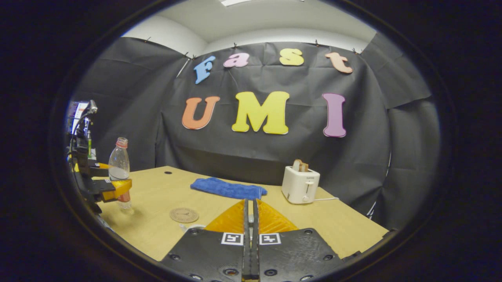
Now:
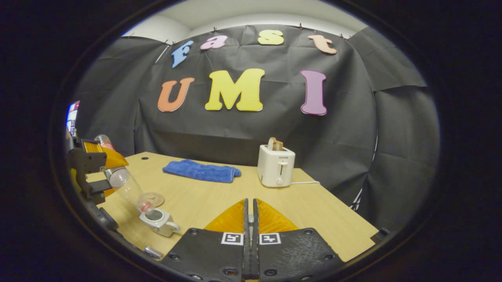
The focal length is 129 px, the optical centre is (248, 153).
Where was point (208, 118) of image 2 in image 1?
[234, 138]
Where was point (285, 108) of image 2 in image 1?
[309, 131]
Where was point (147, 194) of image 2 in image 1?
[179, 209]
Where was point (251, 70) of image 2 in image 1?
[277, 93]
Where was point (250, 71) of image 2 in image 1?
[276, 94]
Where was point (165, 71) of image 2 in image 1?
[188, 87]
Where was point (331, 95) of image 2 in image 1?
[349, 116]
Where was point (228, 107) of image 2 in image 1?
[255, 129]
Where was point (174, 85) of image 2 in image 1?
[199, 103]
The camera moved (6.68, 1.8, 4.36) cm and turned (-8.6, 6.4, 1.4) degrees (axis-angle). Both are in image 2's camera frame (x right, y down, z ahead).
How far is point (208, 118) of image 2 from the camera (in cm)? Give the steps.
Same point in image 1: (234, 138)
Lens distortion: too large to triangulate
Depth by eye: about 71.6 cm
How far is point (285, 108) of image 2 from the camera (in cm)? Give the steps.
Same point in image 1: (309, 131)
Lens distortion: too large to triangulate
Depth by eye: about 61.3 cm
